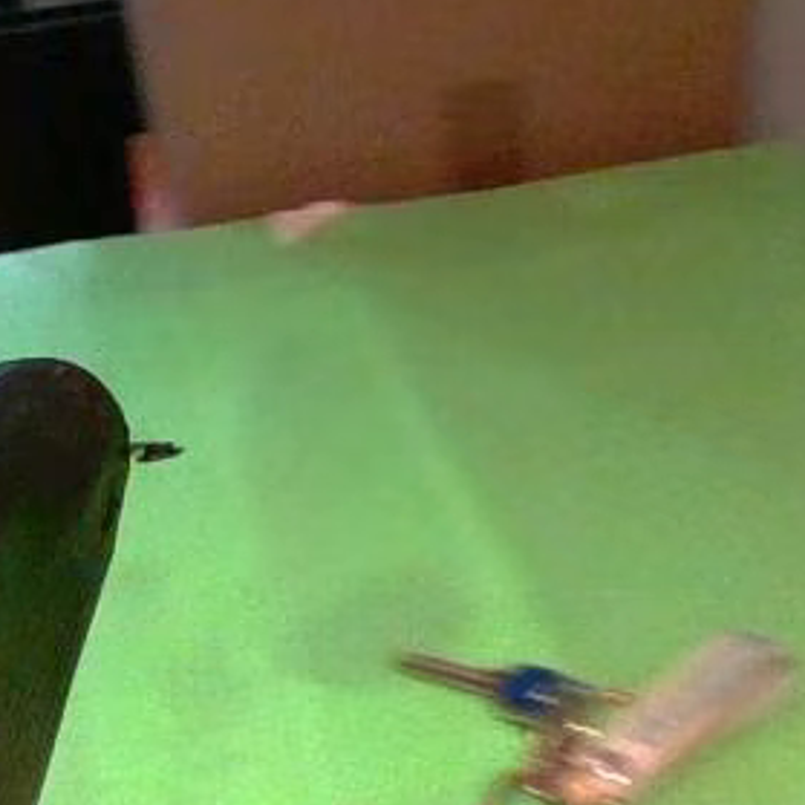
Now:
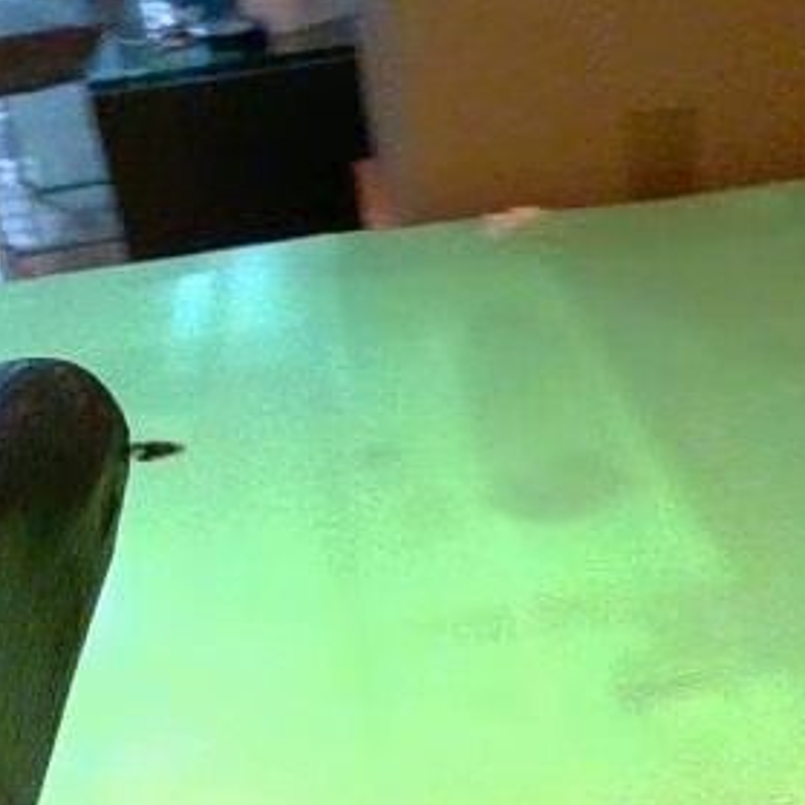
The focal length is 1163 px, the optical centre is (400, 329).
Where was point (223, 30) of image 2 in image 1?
out of view
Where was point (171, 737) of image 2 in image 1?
out of view
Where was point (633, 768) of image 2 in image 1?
out of view
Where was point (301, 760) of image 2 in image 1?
out of view
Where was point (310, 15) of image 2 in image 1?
out of view
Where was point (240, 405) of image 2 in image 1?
out of view
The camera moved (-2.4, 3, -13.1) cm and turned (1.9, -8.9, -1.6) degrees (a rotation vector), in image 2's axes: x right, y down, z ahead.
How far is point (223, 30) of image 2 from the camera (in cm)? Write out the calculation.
Match in image 1: out of view, so can't triangulate
Depth by eye ≈ 111.6 cm
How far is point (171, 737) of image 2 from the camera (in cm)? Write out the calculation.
Match in image 1: out of view, so can't triangulate
Depth by eye ≈ 36.3 cm
